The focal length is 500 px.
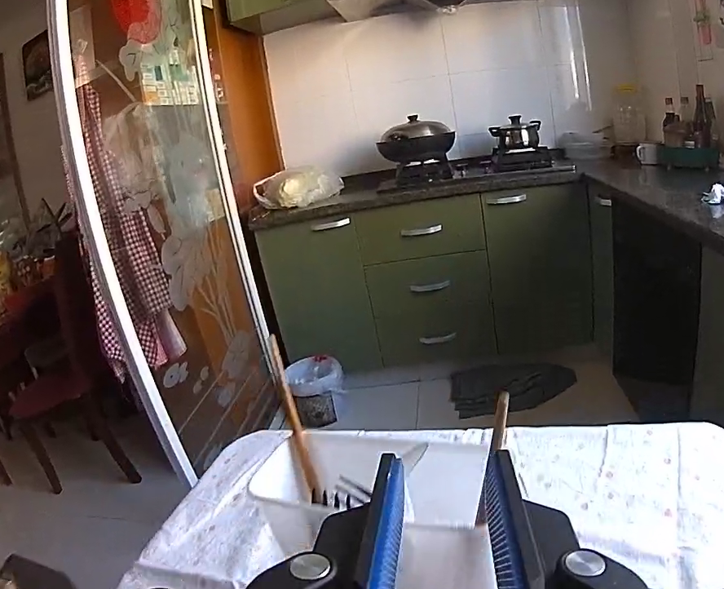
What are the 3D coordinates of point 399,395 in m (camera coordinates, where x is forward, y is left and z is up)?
(2.024, -0.149, -0.410)

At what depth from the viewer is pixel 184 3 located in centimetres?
152.3

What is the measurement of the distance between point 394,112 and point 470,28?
540mm

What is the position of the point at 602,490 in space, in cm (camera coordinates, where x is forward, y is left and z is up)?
(38.7, -21.3, -17.4)

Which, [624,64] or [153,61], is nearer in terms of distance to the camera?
[153,61]

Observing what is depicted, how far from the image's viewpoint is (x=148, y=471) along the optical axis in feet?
6.03

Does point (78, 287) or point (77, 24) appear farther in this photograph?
point (78, 287)

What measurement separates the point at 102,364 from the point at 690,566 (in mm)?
1863

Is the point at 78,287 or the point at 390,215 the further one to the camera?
the point at 390,215

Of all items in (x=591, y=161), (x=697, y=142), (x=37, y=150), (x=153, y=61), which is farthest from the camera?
(x=37, y=150)

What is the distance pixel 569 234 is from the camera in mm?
1761

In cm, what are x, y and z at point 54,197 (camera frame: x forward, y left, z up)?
(261.1, 188.7, 62.7)

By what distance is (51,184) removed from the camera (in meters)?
2.61

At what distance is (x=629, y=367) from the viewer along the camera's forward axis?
146.6cm

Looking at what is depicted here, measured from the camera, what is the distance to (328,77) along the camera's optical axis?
2226 millimetres

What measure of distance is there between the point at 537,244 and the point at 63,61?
165.1cm

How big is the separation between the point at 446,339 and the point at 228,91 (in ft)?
4.45

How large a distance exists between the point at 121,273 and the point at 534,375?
1.55 metres

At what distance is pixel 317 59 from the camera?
86.81 inches

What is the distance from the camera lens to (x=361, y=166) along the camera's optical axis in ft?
7.66

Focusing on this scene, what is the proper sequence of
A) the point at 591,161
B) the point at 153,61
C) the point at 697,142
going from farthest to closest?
the point at 591,161 → the point at 697,142 → the point at 153,61

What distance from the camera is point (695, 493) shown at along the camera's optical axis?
343 mm

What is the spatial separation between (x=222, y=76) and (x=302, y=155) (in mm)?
630
